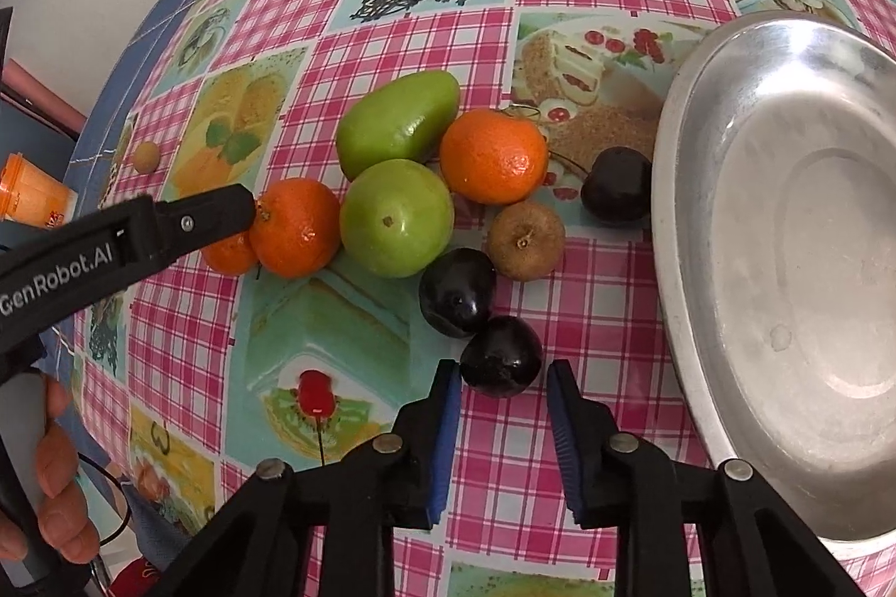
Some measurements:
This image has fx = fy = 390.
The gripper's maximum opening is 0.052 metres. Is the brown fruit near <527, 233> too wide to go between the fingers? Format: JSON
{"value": false}

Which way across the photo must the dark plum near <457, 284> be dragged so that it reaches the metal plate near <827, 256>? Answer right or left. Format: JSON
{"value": "right"}

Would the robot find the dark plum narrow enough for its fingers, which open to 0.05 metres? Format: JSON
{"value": true}

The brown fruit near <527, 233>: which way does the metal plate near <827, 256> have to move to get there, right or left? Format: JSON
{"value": "left"}

